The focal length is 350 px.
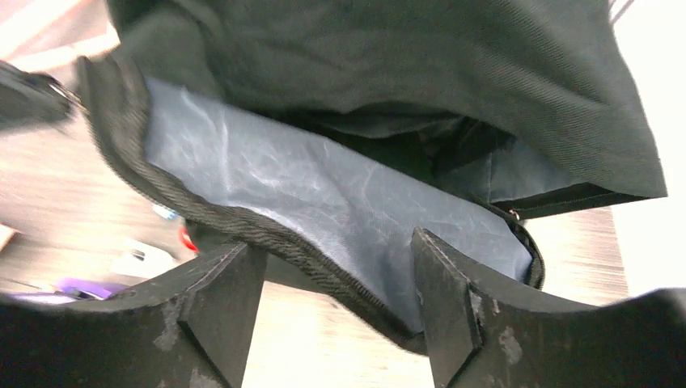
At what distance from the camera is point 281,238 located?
12.4cm

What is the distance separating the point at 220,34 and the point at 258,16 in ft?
0.099

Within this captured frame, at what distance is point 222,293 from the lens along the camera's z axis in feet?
0.317

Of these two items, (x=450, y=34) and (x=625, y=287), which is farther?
(x=625, y=287)

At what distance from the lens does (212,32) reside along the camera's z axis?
0.188 meters

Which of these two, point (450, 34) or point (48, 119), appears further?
point (48, 119)

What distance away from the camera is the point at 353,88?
0.611 ft

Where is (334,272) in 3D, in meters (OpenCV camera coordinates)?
(-0.004, 0.027, 0.124)

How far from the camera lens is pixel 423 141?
40.6cm

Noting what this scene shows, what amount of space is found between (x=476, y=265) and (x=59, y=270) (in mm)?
513

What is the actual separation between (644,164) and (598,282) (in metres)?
0.371

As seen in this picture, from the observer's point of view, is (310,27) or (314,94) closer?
(310,27)

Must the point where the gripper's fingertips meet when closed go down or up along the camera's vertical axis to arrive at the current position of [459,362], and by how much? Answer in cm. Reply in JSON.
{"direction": "down", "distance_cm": 2.5}

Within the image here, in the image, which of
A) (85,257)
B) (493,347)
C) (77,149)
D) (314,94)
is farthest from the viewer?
(77,149)

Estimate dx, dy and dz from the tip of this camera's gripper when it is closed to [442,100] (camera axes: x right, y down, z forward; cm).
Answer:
(5.2, -6.4, 2.5)

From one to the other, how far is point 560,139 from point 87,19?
70.8 centimetres

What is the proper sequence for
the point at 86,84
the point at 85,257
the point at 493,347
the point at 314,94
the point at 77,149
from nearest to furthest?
the point at 493,347 < the point at 86,84 < the point at 314,94 < the point at 85,257 < the point at 77,149

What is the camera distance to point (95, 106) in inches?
5.38

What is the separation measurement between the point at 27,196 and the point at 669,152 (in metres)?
0.857

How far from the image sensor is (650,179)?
15.0cm

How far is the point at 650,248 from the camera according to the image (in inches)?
18.06

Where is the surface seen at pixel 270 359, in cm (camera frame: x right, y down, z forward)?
(-8.4, 18.5, 39.2)

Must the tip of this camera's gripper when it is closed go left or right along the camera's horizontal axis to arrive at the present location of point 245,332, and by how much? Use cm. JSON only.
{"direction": "left", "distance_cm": 3.1}

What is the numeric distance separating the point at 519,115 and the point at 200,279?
0.146 meters

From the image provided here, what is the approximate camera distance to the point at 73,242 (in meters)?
0.442

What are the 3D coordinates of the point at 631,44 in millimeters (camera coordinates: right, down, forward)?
(449, -236, 543)

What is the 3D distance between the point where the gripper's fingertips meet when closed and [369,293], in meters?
0.032
